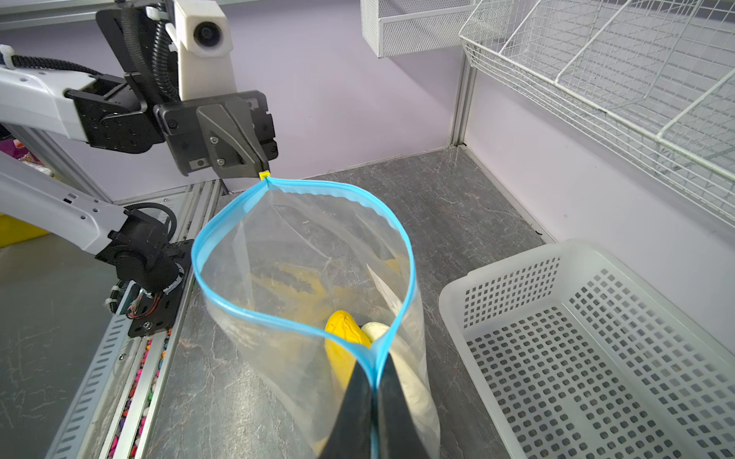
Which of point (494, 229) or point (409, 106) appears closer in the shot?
point (494, 229)

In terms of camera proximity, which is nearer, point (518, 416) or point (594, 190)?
point (518, 416)

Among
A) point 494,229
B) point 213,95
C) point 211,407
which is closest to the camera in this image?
point 213,95

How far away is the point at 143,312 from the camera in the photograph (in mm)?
472

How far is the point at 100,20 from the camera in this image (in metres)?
0.233

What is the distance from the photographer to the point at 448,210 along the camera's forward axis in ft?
1.968

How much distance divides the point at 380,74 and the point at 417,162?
9.30 inches

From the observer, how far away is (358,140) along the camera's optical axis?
2.499 feet

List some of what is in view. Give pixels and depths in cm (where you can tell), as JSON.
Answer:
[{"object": "white perforated basket", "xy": [596, 358], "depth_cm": 37.0}, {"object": "light-blue zipper", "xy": [222, 222]}]

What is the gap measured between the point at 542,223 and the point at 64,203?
81.3 cm

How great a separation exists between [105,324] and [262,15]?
0.631 m

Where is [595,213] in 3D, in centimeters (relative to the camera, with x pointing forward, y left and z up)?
(44.9, -38.9, 1.2)

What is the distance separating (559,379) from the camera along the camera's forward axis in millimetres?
355

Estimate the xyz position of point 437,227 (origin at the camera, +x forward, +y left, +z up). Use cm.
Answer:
(56.9, -14.6, -1.3)

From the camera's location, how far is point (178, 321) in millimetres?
465

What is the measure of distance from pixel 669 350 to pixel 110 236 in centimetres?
78.0

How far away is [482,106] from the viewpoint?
692 mm

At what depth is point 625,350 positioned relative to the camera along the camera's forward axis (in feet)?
1.154
